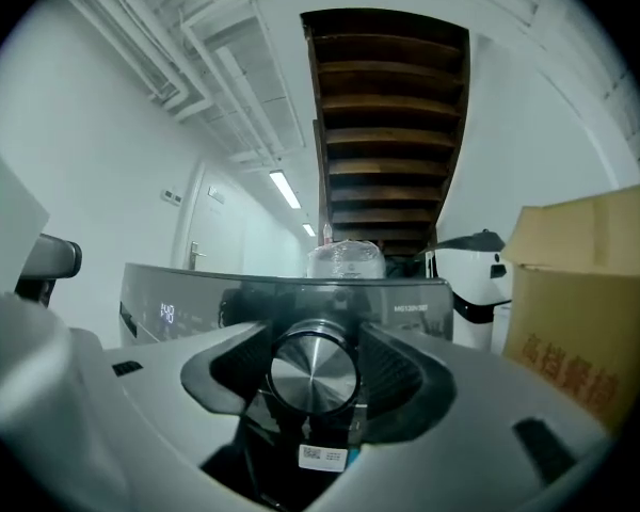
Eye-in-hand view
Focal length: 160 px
Tell me the distance from the camera to the dial @ (312, 370). Round it. -> Looks like 0.1 metres.
What is the depth value of the spot at pixel (275, 227)? Round it. -> Roughly 3.3 metres from the viewpoint.
Give the depth of the spot at pixel (403, 162) relative to the camera. Round it. -> 1.3 metres from the camera.
Depth-wise, the spot at pixel (365, 111) or the spot at pixel (380, 168): which comes first? -> The spot at pixel (365, 111), it seems.
Check which of the spot at pixel (415, 328) and the spot at pixel (424, 217) is farther from the camera. -> The spot at pixel (424, 217).
Compute the depth of the spot at pixel (233, 257) in camera coordinates. Round it. -> Roughly 2.0 metres from the viewpoint.
